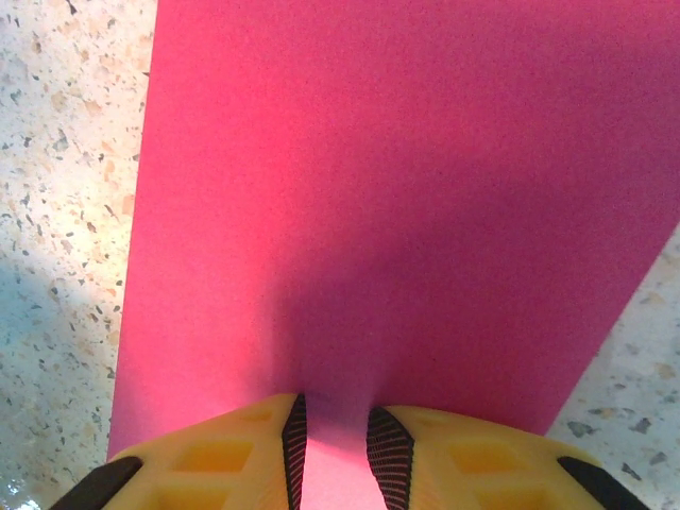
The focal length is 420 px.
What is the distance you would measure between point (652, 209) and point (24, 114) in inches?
4.94

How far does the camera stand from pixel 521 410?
78mm

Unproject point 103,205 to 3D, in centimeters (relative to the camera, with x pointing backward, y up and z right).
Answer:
(-9.4, 1.2, -5.4)

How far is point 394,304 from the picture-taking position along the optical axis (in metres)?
0.080

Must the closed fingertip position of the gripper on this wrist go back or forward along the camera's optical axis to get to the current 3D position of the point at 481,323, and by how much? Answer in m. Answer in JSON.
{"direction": "back", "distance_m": 0.017}

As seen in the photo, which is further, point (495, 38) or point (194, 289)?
point (194, 289)

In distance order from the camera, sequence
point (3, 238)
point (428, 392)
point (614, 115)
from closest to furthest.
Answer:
point (614, 115), point (428, 392), point (3, 238)

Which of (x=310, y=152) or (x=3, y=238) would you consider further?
(x=3, y=238)

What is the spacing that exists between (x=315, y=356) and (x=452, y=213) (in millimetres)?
41

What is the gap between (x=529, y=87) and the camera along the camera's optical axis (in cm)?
6.4

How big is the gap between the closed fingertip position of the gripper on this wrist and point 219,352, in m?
0.032

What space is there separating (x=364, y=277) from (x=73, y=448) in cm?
10.8

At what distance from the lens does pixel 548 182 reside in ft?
0.218

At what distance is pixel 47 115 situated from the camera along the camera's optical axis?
0.091 metres

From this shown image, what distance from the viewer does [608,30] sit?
5.9 cm

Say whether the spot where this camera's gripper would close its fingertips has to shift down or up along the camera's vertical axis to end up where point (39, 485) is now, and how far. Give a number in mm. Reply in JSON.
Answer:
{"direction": "down", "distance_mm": 38}

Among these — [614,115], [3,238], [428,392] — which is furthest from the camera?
[3,238]

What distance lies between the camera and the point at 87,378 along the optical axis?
0.367 ft

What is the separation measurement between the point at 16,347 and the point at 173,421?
53mm

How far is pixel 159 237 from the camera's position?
90 mm

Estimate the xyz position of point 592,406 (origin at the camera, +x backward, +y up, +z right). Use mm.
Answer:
(-75, -27, 46)

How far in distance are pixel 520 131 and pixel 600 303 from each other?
3.2cm

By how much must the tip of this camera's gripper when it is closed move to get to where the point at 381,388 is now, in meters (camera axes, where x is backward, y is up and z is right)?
(0.007, 0.008, 0.007)

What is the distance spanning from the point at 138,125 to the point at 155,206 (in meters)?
0.017

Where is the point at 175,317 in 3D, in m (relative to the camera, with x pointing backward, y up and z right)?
(-0.095, -0.013, -0.038)

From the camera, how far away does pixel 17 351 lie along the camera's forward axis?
0.384 ft

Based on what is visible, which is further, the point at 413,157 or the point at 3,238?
the point at 3,238
